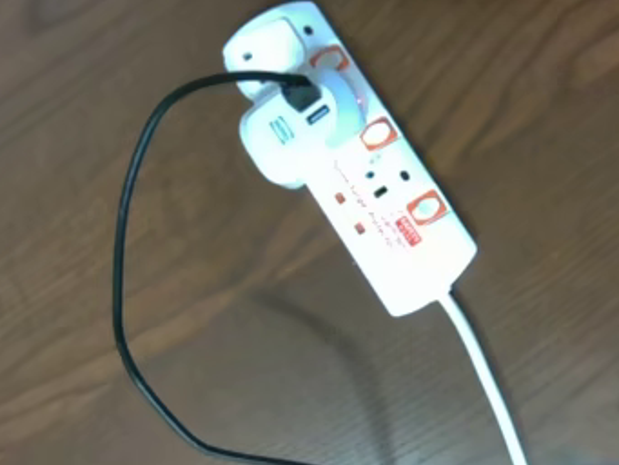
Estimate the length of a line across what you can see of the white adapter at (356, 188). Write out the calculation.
Real size ≈ 20.7 cm
Endpoints: (245, 24), (433, 302)
Size in pixels = sqrt((433 - 245)^2 + (302 - 24)^2) = 336 px
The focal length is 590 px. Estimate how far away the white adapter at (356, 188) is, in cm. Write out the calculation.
Depth = focal length * real size / size in pixels = 590 * 20.7 / 336 = 36.3 cm
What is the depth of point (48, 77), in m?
0.43
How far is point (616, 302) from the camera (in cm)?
35.3
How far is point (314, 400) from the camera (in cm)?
39.3
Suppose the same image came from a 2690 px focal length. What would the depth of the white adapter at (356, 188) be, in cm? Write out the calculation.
Depth = focal length * real size / size in pixels = 2690 * 20.7 / 336 = 165.7 cm
